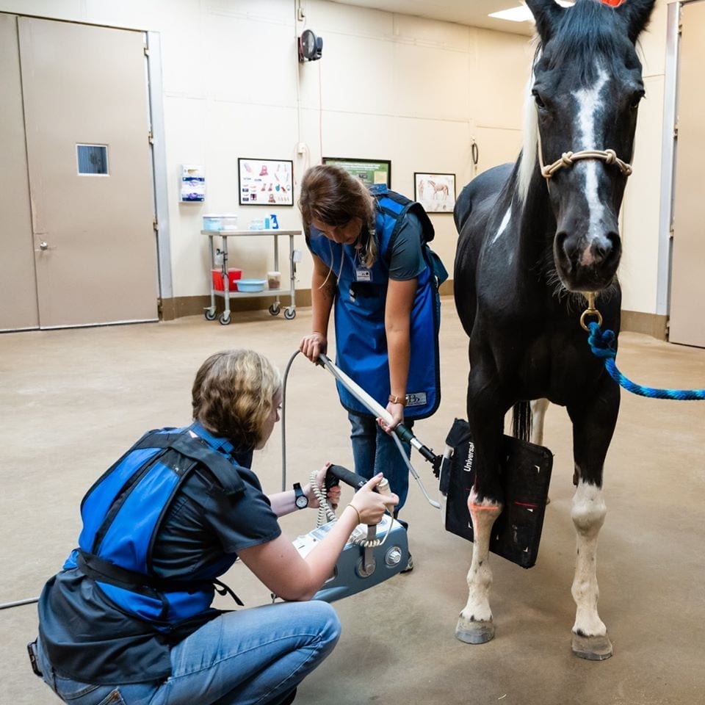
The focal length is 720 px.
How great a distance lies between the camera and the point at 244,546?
1274 mm

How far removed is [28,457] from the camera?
3393 mm

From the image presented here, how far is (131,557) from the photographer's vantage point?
1.24m

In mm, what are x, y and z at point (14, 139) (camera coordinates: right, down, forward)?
(-3118, -1967, 6660)

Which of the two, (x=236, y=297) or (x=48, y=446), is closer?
(x=48, y=446)

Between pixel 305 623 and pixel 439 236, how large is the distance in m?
8.28

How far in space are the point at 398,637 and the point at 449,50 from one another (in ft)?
27.7

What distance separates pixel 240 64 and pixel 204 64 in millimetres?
401

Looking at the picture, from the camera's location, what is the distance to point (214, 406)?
4.51ft

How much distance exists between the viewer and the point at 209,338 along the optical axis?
649 centimetres

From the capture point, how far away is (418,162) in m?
8.98

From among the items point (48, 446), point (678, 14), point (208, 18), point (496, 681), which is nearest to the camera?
point (496, 681)

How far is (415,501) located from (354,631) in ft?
3.28

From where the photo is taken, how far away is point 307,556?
1.45 meters

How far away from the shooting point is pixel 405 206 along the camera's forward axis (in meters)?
2.17

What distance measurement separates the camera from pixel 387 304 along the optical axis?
211cm

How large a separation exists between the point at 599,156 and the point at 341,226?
0.81m

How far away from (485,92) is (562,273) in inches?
339

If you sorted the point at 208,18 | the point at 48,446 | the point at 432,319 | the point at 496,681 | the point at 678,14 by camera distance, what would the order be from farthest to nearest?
the point at 208,18, the point at 678,14, the point at 48,446, the point at 432,319, the point at 496,681

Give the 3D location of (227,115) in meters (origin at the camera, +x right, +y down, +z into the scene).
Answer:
(-1.33, -2.52, 7.68)

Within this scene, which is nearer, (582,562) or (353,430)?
(582,562)

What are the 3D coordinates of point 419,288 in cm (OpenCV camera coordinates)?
(21, -20, 225)

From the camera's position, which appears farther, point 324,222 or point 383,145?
point 383,145
